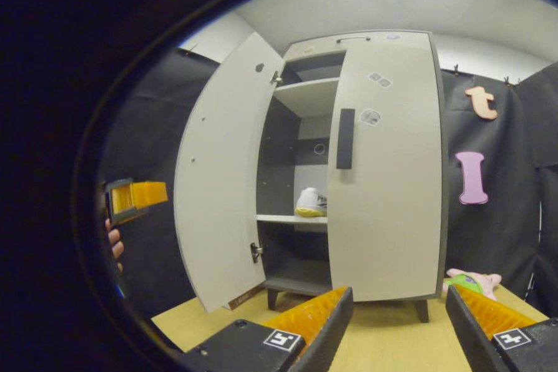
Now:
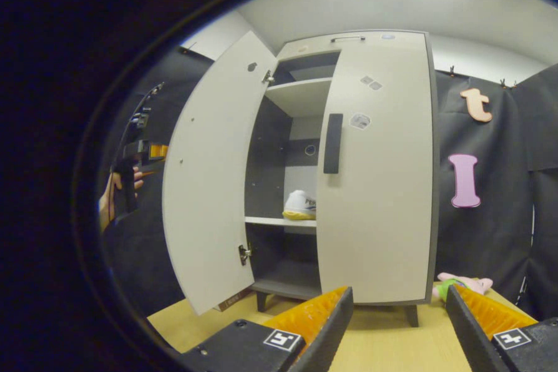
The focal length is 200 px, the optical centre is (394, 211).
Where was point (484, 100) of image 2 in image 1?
[489, 98]
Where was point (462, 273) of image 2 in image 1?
[472, 268]
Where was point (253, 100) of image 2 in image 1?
[262, 100]
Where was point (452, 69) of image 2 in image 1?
[456, 68]
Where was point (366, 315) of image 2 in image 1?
[376, 311]
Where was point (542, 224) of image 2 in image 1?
[549, 220]
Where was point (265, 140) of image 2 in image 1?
[275, 139]
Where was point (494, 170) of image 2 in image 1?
[501, 166]
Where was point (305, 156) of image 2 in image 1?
[314, 155]
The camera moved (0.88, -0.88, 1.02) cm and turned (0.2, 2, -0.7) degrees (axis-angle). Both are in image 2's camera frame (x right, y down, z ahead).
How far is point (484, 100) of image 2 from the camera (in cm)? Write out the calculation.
In image 1: (489, 98)
Lens distortion: too large to triangulate
Depth by eye ≈ 89.4 cm
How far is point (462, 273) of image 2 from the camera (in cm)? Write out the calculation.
In image 1: (472, 268)
Lens distortion: too large to triangulate
Depth by eye ≈ 96.2 cm
